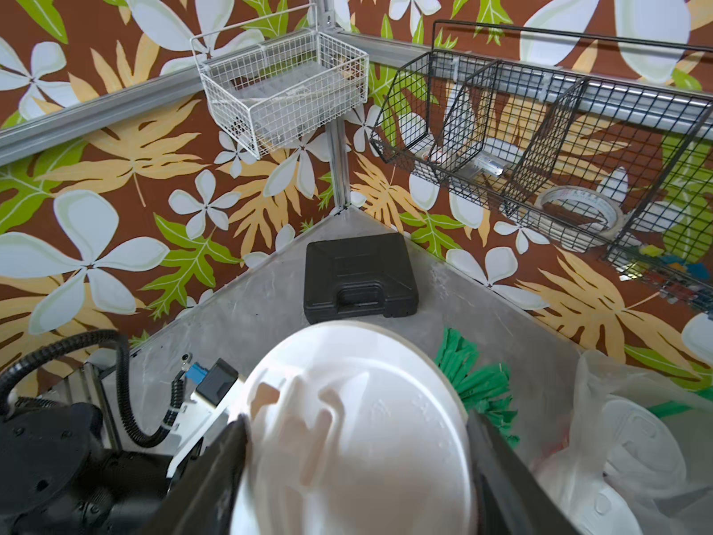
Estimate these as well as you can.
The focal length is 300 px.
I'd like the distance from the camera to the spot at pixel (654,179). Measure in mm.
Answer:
385 millimeters
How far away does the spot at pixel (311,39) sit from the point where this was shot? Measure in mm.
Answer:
596 millimeters
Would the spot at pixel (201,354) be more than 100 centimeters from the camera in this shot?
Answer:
No
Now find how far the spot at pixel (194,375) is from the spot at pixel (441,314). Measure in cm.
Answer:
49.2 centimeters
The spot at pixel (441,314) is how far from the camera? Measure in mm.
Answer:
642 millimeters
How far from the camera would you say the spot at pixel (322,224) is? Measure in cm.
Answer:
85.3 centimeters
